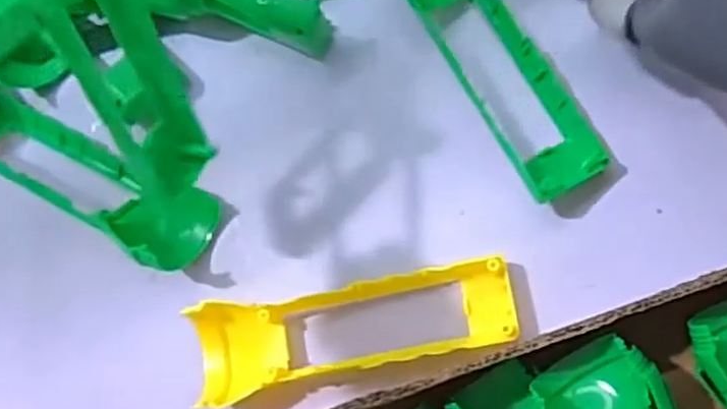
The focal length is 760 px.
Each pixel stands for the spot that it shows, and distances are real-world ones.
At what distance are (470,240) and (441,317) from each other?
0.156 feet

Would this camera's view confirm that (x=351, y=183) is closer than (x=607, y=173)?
No

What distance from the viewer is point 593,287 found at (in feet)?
1.183

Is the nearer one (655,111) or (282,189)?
(655,111)

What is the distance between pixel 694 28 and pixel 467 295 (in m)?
0.165

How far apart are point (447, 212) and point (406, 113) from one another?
0.057 metres

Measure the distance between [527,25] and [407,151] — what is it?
0.296ft

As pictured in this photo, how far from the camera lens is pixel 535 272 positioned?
370 mm

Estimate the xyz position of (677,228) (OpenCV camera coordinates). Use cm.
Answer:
(15.5, 1.1, 35.3)

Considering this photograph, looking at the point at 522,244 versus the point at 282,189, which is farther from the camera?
the point at 282,189

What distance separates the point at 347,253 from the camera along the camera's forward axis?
401mm

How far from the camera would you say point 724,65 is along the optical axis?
27.3cm

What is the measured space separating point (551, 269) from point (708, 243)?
0.252ft

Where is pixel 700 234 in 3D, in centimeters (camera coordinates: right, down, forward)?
(16.4, 1.4, 34.9)

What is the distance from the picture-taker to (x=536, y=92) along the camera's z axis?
379 millimetres

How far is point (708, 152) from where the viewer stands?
1.155 feet

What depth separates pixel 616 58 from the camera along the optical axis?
0.373m

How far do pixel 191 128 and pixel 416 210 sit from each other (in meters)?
0.116

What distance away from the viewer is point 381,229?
397 mm

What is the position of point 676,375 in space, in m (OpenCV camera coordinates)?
(0.164, 0.089, 0.372)

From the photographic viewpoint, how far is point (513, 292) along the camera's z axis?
0.369 meters
